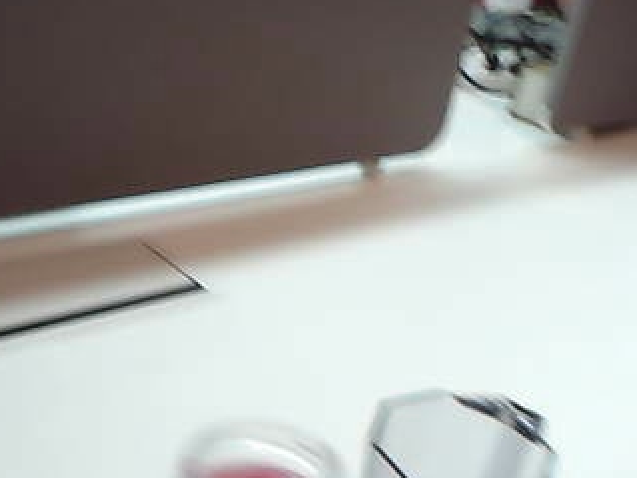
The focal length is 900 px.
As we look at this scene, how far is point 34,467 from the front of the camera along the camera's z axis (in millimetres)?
480

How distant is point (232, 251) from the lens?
75.7cm

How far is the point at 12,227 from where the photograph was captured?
73.2 centimetres

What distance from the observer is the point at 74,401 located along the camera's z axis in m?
0.54

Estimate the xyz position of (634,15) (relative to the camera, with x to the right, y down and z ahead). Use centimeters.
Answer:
(39.8, -28.1, 117.2)

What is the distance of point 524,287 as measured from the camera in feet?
2.57

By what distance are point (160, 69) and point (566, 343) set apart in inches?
15.10

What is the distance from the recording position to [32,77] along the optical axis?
2.173 feet

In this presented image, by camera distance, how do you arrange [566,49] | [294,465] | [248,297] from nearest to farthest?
[294,465] < [248,297] < [566,49]

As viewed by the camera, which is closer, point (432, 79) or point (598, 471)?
point (598, 471)

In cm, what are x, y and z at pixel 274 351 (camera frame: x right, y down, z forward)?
(-3.0, 7.8, 62.3)

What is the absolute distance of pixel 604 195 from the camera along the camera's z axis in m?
1.04

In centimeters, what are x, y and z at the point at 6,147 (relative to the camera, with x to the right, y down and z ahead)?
(-23.0, -6.8, 67.5)

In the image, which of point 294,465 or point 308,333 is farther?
point 308,333

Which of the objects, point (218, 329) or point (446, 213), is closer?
point (218, 329)

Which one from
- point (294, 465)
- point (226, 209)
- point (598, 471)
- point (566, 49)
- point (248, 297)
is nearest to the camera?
point (294, 465)

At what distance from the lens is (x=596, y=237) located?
0.92 metres

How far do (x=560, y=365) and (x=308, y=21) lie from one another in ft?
1.19

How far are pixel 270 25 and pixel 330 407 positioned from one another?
0.35 meters

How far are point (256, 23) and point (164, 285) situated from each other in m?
0.24

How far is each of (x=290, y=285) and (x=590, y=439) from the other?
256 mm

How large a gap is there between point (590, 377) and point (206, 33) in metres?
0.40

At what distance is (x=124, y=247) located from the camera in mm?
734
